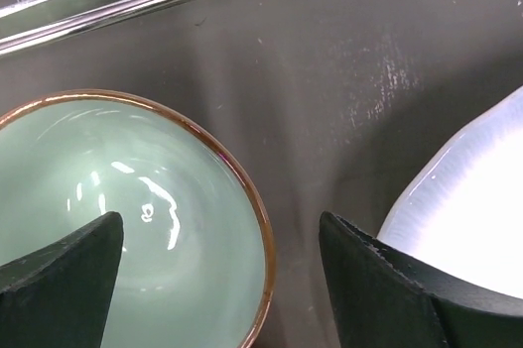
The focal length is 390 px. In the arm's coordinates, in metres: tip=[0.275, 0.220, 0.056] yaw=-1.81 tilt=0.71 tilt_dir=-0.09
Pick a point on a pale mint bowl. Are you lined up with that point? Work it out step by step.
Pale mint bowl: pixel (72, 157)
Where the gripper would land, going straight down: (223, 214)
Offset right in the image ≈ -0.061 m
Offset up in the image ≈ 0.021 m
Image right, in the arm's axes = (cos(yaw), sin(yaw)) = (cos(-1.81), sin(-1.81)) = (-0.237, -0.972)
Image up, in the arm's axes = (-sin(yaw), cos(yaw)) = (0.972, -0.237)
Move = offset right · image right + offset up · image up = -0.061 · (-0.237, -0.972) + 0.021 · (0.972, -0.237) = (0.035, 0.054) m
New position = tip + move = (0.275, 0.220) + (0.035, 0.054) = (0.310, 0.274) m
Length of the move = √(0.035² + 0.054²) = 0.064 m
Lined up (within 0.02 m)? 0.064 ≥ 0.02, so no
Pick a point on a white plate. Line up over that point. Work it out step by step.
White plate: pixel (471, 214)
Where the gripper would land, going straight down: (223, 214)
Offset right in the image ≈ 0.101 m
Offset up in the image ≈ 0.000 m
Image right, in the arm's axes = (cos(yaw), sin(yaw)) = (cos(-1.81), sin(-1.81)) = (-0.237, -0.972)
Image up, in the arm's axes = (-sin(yaw), cos(yaw)) = (0.972, -0.237)
Move = offset right · image right + offset up · image up = 0.101 · (-0.237, -0.972) + 0.000 · (0.972, -0.237) = (-0.024, -0.098) m
New position = tip + move = (0.275, 0.220) + (-0.024, -0.098) = (0.251, 0.122) m
Length of the move = √((-0.024)² + (-0.098)²) = 0.101 m
Lined up already (within 0.02 m)? 0.101 ≥ 0.02, so no
